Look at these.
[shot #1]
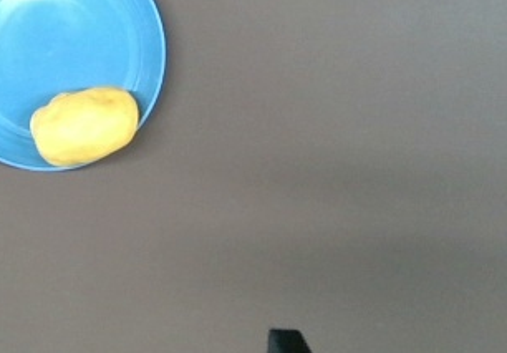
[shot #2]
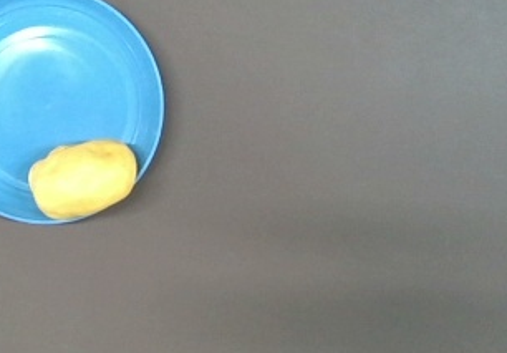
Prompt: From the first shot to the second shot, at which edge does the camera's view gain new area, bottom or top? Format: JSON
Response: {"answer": "top"}

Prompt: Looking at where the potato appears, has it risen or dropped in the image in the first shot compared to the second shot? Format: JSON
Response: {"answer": "risen"}

